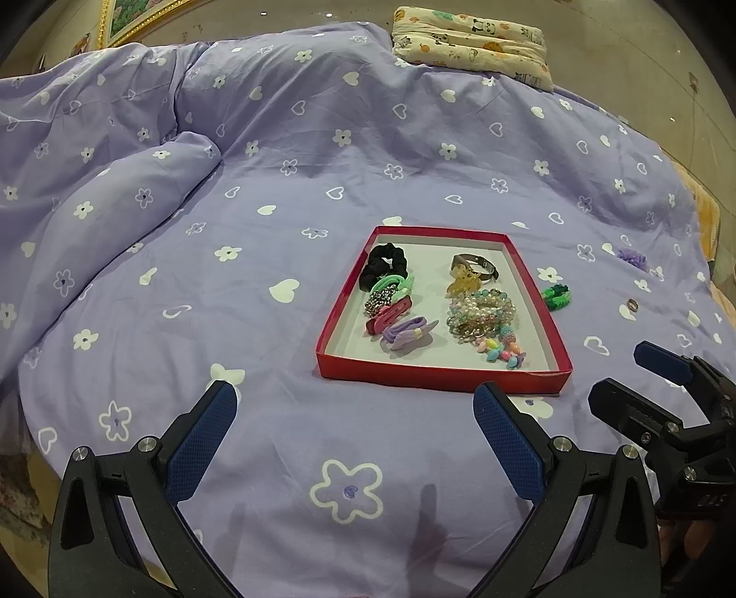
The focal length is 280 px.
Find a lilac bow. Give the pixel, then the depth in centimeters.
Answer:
[409, 335], 24.5 centimeters

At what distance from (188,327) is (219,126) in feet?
2.094

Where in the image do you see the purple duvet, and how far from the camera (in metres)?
[284, 192], 0.563 metres

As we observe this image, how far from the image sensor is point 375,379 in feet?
0.707

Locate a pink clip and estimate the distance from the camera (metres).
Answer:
[390, 315], 0.283 metres

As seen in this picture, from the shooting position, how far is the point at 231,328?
0.277 metres

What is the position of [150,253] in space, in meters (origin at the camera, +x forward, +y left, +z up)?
(0.417, 0.376, 0.091)

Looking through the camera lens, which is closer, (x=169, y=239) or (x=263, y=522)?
(x=263, y=522)

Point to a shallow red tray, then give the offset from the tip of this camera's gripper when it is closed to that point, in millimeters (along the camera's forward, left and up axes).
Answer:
[441, 379], offset (69, -65, -22)

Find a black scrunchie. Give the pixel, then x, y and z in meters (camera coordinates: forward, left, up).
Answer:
(382, 264), at (0.360, -0.036, 0.049)

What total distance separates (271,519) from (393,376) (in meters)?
0.136

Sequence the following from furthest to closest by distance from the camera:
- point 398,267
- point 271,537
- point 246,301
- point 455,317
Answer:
point 398,267 → point 246,301 → point 455,317 → point 271,537

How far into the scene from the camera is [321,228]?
1.534 ft

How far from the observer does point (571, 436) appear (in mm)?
148

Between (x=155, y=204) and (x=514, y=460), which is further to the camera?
(x=155, y=204)

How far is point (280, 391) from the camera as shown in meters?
0.214

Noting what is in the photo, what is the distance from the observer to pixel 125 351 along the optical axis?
0.242m

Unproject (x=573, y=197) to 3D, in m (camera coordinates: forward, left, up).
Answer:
(0.513, -0.540, 0.260)

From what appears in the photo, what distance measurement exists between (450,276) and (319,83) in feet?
1.780

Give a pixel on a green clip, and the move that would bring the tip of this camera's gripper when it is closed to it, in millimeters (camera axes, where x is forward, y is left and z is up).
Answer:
[395,284], offset (193, -47, 56)

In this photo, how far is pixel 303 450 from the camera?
16.3 cm

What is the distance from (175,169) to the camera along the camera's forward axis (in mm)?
508

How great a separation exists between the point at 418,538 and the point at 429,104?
74.1 cm
